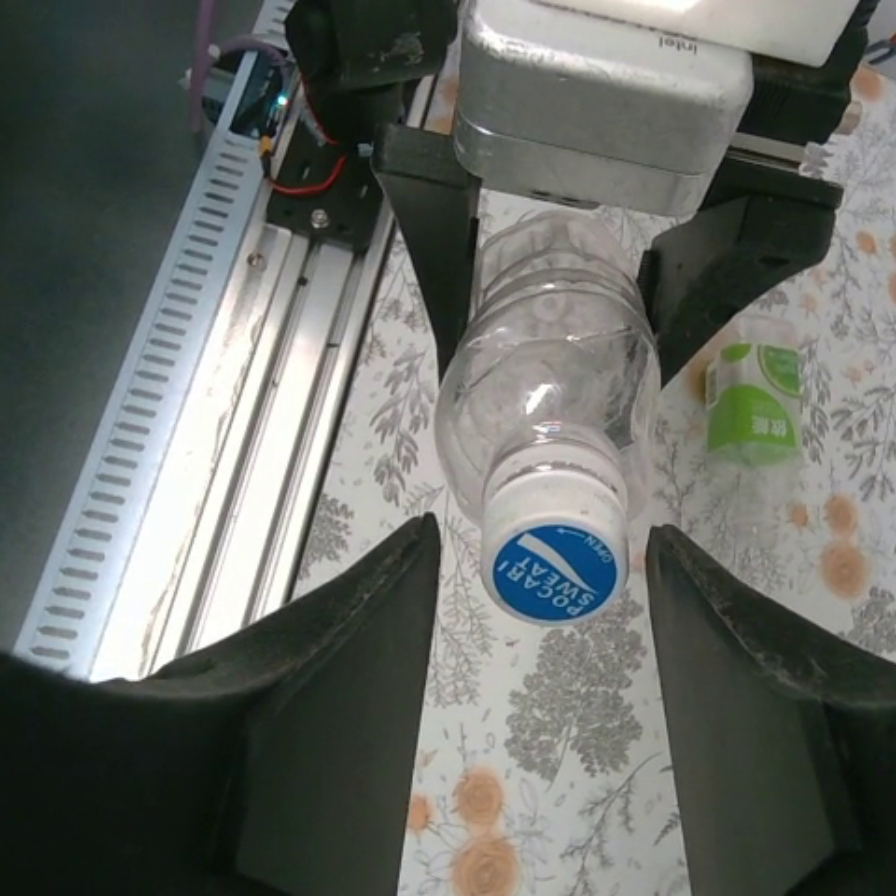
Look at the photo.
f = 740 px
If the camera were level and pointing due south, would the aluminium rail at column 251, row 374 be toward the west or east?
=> East.
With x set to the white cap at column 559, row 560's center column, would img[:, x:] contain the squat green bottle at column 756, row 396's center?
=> Yes.
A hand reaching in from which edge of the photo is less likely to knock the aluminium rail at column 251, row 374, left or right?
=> Right.
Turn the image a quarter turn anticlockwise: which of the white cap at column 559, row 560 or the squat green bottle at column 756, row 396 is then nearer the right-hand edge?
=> The white cap.
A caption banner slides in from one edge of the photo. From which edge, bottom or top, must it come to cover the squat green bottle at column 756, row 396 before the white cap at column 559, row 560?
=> Top.
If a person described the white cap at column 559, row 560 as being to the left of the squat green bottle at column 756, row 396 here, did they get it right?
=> Yes.
